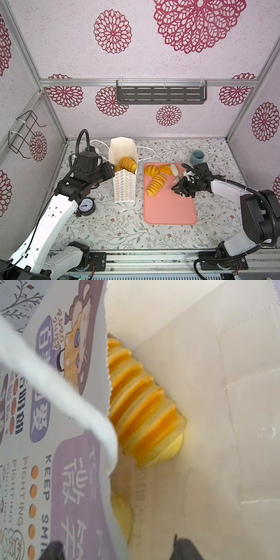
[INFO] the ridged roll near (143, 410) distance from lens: 23.6 centimetres
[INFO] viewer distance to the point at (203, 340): 22.6 centimetres
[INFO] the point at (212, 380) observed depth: 22.5 centimetres
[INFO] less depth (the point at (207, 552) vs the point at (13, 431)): the point at (207, 552)
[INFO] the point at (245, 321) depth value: 20.0 centimetres
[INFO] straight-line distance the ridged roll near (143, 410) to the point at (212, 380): 5.9 centimetres
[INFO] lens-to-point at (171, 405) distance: 23.6 centimetres
